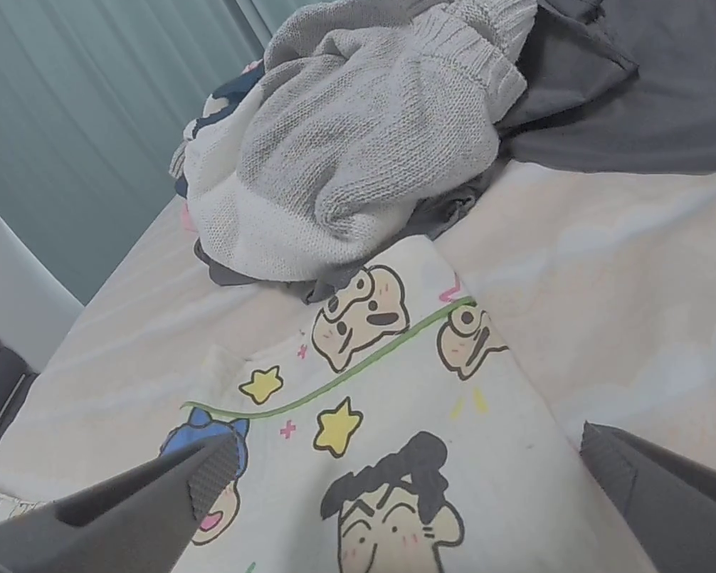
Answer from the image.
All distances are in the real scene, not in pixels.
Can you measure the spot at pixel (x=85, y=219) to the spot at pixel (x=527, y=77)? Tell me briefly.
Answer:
77.3 in
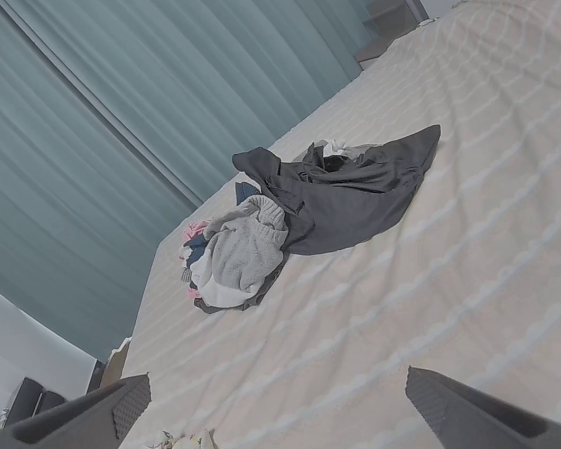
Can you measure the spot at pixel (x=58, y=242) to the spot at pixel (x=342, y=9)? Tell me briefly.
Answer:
92.4 in
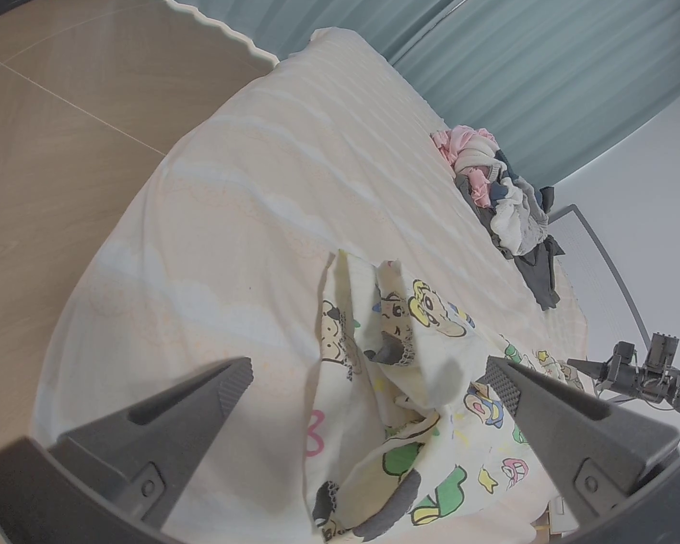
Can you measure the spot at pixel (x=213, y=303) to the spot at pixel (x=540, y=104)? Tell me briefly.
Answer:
78.3 in
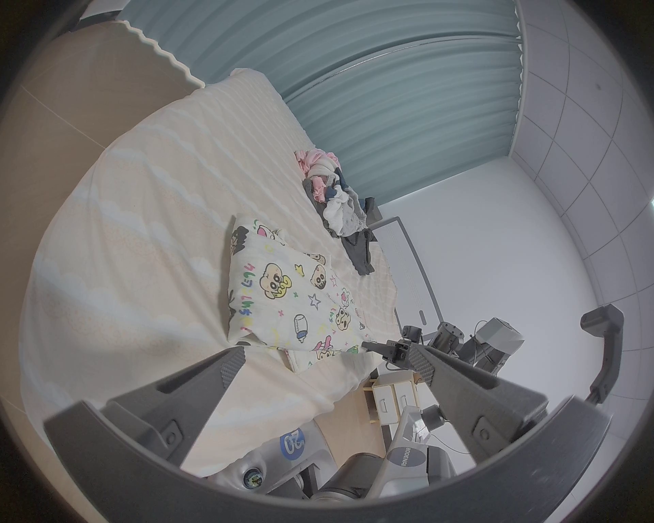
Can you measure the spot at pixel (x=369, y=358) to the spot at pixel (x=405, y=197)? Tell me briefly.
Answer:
88.0 in
